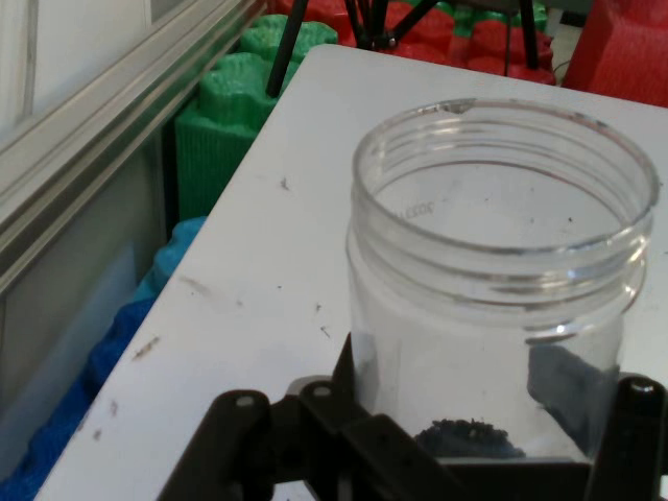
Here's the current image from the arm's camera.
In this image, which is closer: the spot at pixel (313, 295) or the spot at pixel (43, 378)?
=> the spot at pixel (313, 295)
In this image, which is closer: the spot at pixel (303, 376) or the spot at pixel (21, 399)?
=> the spot at pixel (303, 376)
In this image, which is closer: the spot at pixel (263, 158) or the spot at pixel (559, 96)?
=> the spot at pixel (263, 158)
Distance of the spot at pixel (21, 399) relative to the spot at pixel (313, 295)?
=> 40.7 cm
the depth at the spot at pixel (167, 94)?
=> 63.5 cm
